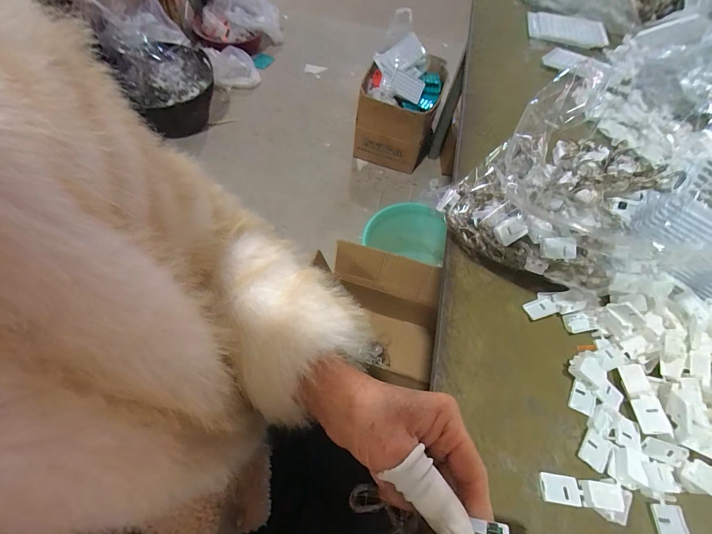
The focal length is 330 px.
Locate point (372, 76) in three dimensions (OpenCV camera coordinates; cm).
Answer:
(6.7, -75.8, 131.0)

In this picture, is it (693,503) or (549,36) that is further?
(549,36)

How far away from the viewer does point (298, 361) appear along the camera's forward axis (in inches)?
9.07

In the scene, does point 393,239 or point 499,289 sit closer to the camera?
point 499,289

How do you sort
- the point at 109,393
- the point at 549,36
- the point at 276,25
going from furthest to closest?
the point at 276,25 → the point at 549,36 → the point at 109,393

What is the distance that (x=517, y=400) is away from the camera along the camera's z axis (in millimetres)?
293

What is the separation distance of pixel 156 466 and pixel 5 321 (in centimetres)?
11.2

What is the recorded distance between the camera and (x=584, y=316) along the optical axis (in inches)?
12.93

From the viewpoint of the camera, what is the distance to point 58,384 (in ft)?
0.446

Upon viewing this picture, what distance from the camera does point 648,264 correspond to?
1.062 ft

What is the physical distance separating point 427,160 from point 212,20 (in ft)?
4.602

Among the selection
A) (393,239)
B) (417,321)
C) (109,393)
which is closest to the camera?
(109,393)

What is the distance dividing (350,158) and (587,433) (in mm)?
1339

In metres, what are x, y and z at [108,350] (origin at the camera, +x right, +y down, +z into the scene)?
(-0.112, 0.038, 0.149)

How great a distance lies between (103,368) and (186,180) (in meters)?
0.154

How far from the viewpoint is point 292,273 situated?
290 millimetres

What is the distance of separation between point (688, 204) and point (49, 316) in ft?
1.546

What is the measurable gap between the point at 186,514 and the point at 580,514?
11.24 inches

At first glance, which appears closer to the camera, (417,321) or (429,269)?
(429,269)

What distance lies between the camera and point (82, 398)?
145 millimetres

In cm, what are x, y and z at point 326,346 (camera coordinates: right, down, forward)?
(-2.1, 5.8, 23.9)

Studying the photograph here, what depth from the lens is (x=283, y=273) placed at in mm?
284

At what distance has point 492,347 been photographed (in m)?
0.316
